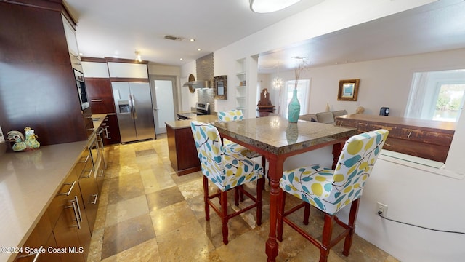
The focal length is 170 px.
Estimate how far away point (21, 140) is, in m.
1.59
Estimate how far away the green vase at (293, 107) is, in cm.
172.3
